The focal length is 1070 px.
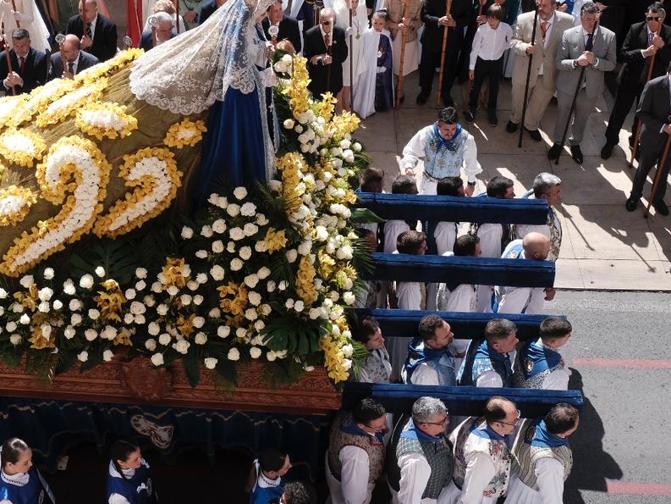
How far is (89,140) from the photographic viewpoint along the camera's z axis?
705 centimetres

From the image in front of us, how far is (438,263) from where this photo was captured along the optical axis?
8.64 meters

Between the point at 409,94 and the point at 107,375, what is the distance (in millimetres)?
7018

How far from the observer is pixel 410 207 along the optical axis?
9.28 m

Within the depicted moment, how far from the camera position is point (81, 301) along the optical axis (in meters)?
7.18

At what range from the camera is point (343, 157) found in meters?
8.46

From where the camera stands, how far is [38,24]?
1217 cm

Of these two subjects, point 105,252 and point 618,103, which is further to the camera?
point 618,103

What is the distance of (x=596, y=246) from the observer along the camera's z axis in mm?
11243

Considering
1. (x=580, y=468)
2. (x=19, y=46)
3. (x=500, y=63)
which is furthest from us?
(x=500, y=63)

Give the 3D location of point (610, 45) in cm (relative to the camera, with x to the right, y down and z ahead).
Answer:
(296, -224, 1182)

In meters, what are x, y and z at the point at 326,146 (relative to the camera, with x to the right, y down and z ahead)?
(-0.07, -0.82, 8.27)

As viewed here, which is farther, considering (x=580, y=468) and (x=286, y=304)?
(x=580, y=468)

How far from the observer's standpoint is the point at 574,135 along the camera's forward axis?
12486 mm

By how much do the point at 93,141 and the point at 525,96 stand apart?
257 inches

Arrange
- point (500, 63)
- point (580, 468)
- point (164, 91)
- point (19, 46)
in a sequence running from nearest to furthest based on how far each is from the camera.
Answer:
point (164, 91)
point (580, 468)
point (19, 46)
point (500, 63)

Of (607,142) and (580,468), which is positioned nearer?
(580,468)

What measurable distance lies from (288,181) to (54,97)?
182 centimetres

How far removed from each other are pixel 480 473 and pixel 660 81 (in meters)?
5.32

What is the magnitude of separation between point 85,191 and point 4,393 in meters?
1.69

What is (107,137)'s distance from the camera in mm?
7035

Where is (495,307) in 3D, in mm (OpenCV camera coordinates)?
(1340, 457, 9315)

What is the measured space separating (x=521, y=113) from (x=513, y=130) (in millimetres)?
306
